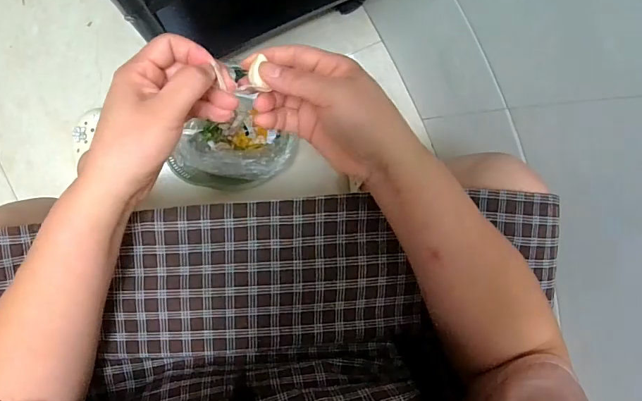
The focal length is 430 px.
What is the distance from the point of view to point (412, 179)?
298mm

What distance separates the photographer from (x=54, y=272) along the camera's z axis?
0.785 feet

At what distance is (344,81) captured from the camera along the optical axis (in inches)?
11.37

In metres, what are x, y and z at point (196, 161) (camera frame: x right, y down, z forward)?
(-0.201, -0.065, 0.681)

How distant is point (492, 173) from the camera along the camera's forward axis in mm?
401

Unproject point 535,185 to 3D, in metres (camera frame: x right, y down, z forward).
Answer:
(0.211, -0.016, 0.383)

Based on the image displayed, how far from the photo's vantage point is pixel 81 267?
0.809ft

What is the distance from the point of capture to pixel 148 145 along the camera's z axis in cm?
24.7

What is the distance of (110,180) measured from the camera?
244 millimetres

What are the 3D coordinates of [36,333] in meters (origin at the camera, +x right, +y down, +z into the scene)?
(-0.186, 0.091, 0.234)

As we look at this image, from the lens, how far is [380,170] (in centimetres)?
30.6

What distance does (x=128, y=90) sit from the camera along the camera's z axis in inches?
9.90
